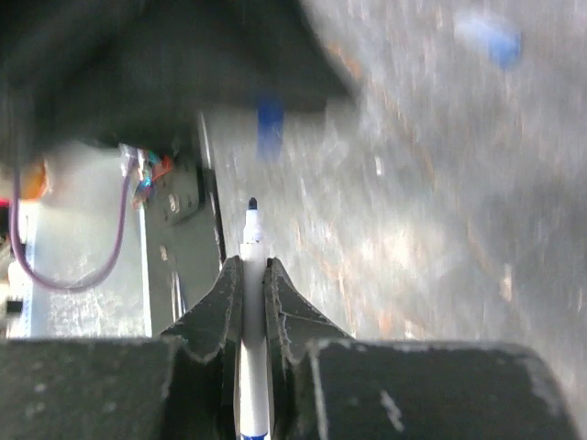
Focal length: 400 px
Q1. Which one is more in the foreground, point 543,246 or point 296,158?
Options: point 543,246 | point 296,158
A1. point 543,246

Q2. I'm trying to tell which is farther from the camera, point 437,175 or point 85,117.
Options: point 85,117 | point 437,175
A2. point 437,175

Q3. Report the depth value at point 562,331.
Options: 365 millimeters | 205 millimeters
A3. 205 millimeters

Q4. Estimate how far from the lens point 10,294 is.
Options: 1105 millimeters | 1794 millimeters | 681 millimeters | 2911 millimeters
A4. 681 millimeters

